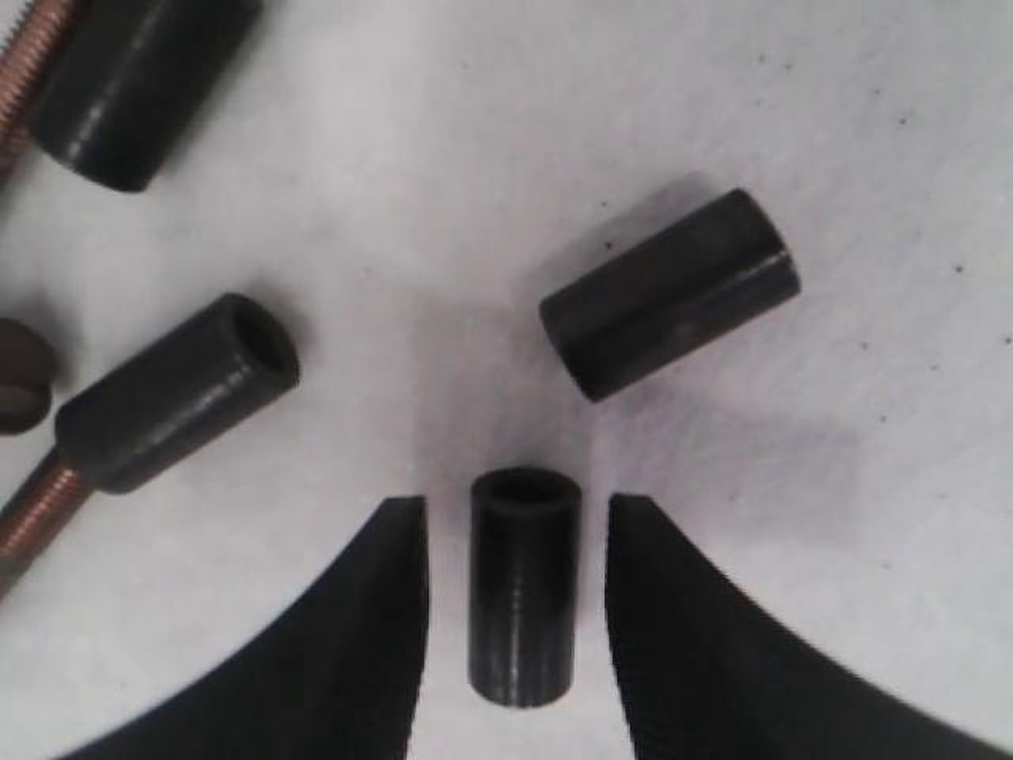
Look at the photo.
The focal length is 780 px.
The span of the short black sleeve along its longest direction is 4cm.
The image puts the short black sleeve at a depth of 12cm.
